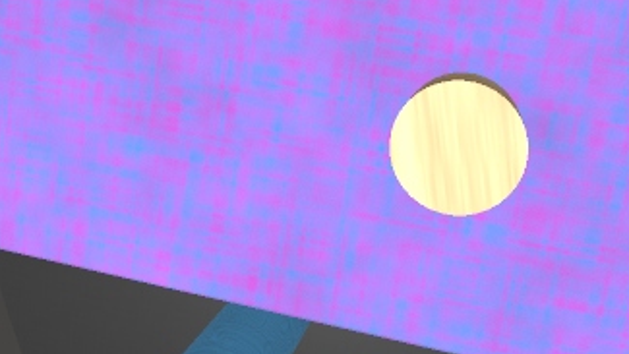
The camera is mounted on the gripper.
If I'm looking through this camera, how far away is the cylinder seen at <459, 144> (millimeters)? The cylinder seen at <459, 144> sits about 305mm away.
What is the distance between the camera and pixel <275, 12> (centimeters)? It's about 35.1cm away.
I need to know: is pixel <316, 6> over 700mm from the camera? no
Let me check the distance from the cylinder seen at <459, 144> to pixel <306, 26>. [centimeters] I'd say 9.3cm.
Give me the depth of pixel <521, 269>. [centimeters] Maybe 35.2cm.
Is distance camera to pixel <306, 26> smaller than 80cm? yes
